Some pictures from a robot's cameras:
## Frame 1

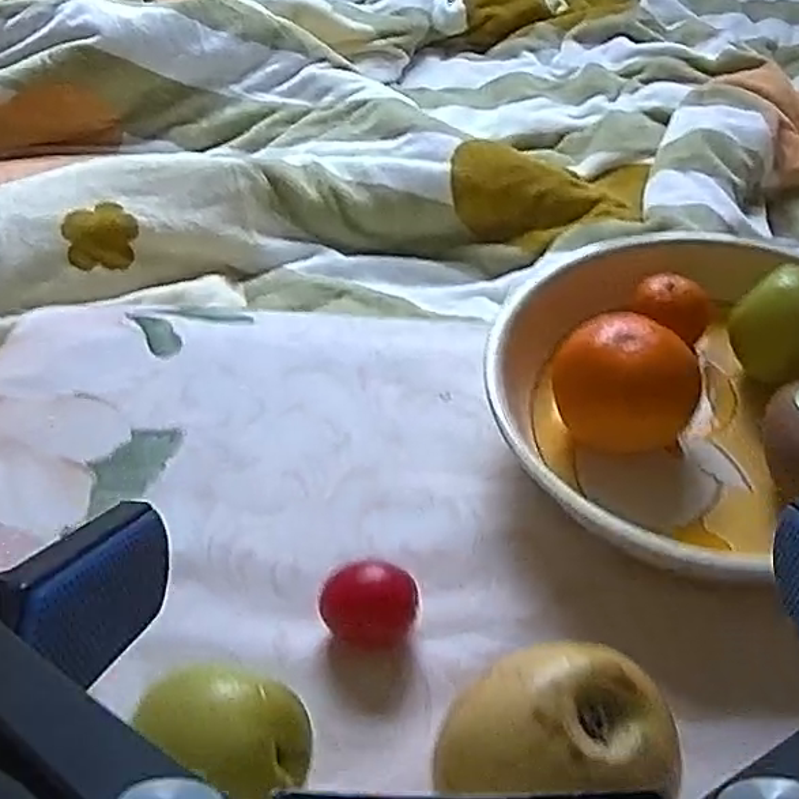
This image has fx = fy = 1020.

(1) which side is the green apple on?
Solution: right
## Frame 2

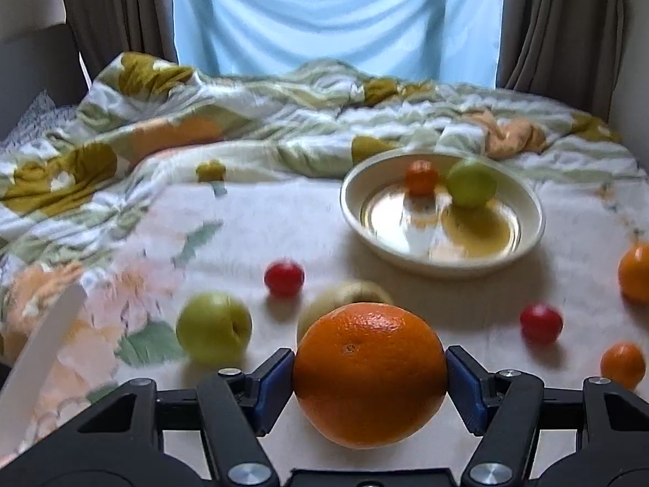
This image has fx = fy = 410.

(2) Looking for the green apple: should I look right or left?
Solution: left
